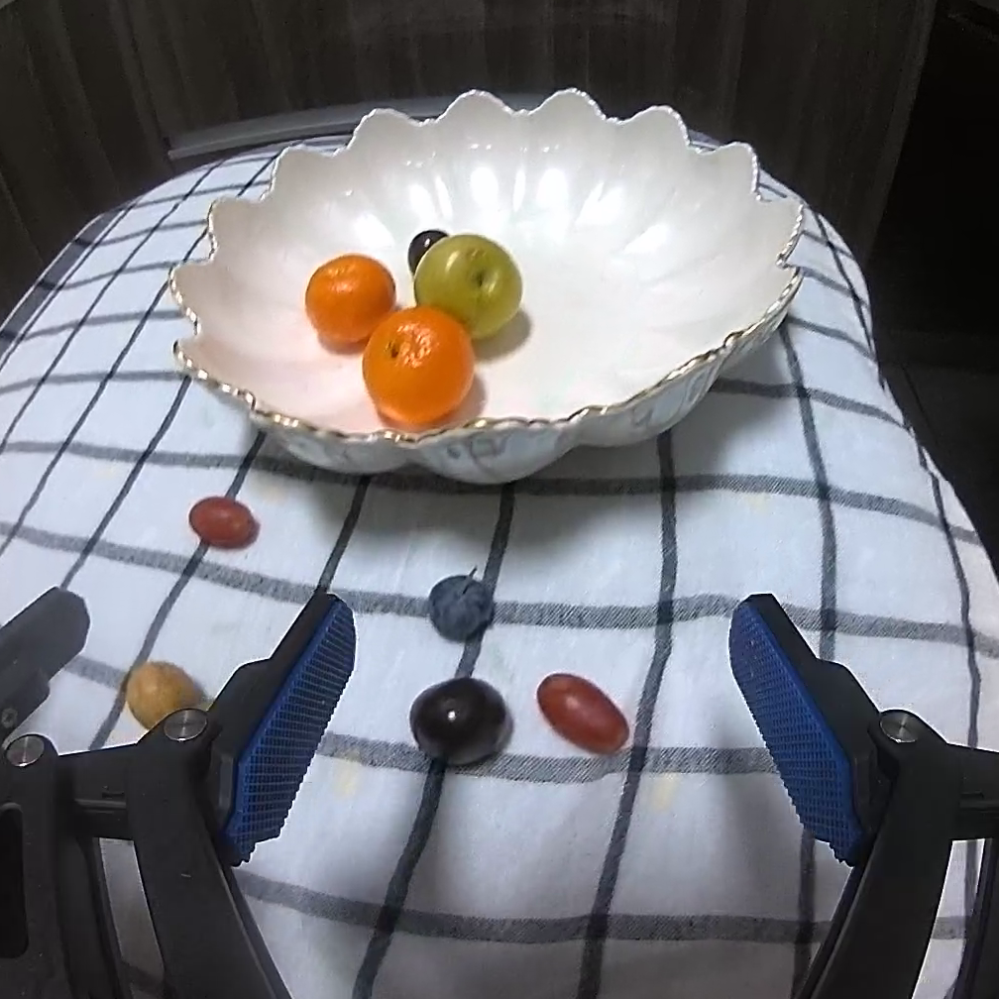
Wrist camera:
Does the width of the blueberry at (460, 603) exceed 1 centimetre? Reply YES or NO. YES
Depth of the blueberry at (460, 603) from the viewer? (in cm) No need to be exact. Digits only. 19
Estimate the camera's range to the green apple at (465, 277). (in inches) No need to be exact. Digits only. 10
